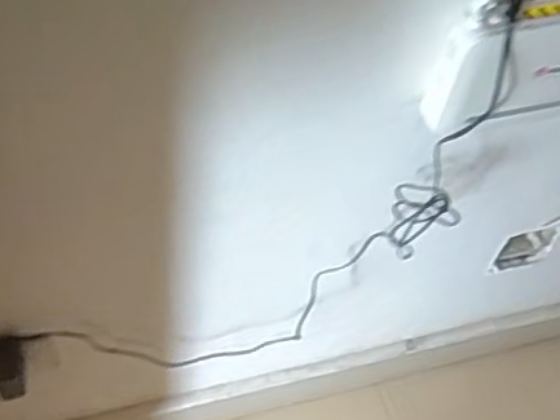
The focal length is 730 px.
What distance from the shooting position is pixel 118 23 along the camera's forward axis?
1.625 ft

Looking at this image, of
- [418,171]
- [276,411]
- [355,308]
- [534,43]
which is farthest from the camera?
[276,411]

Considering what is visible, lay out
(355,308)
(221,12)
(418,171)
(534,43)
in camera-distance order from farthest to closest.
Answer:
(355,308), (418,171), (534,43), (221,12)

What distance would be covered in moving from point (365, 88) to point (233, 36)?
139mm

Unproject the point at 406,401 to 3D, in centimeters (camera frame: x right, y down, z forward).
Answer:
(20.7, 30.9, 127.8)

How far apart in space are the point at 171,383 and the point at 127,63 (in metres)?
0.618

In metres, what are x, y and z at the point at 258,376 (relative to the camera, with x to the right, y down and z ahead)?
(-0.033, 0.233, 1.090)

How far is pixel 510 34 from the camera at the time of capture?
0.542 m

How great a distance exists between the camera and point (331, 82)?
60.0cm

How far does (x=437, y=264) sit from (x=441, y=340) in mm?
254

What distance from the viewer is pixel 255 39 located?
1.763 ft

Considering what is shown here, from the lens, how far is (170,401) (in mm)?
1064

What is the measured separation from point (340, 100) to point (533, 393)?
959 mm

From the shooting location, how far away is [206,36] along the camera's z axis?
52.4 cm

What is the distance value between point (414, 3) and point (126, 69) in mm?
224

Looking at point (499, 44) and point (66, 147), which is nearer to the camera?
point (499, 44)

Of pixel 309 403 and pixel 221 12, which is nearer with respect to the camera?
pixel 221 12

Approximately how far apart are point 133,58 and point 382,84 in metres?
0.215

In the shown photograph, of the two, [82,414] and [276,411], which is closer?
[82,414]

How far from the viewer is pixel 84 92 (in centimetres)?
55.0

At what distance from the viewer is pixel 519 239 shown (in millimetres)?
993

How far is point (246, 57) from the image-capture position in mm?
551

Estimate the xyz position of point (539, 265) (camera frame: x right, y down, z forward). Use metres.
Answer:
(0.363, 0.073, 1.068)
